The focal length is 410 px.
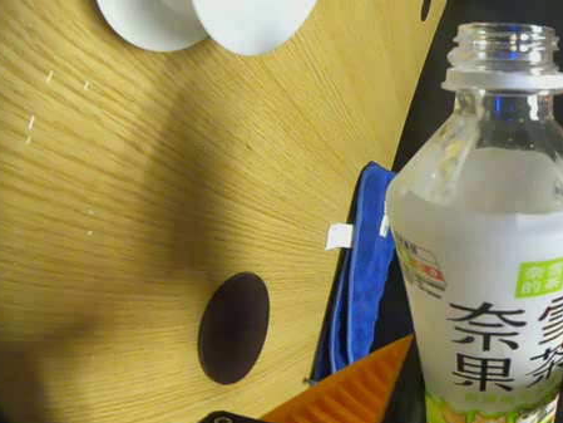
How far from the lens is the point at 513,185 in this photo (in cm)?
6.4

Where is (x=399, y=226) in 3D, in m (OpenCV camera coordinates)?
(0.024, 0.004, 0.081)

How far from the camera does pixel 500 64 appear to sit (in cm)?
6.3

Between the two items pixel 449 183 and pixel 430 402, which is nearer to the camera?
pixel 449 183

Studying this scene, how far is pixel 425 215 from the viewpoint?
73 millimetres

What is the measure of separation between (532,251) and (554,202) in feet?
0.037

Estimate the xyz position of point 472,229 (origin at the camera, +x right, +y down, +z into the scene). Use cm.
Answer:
(3.4, 0.4, 6.6)

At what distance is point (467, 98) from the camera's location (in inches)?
2.82

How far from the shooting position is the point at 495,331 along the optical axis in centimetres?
7.5

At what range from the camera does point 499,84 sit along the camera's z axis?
6.4 centimetres

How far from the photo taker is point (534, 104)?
0.211 feet

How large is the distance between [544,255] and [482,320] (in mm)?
24

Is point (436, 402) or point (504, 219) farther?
point (436, 402)

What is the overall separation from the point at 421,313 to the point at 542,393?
0.048m

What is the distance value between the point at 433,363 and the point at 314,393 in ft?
0.116

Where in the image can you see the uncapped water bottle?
[500, 264]

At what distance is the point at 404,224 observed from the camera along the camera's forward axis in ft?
0.257
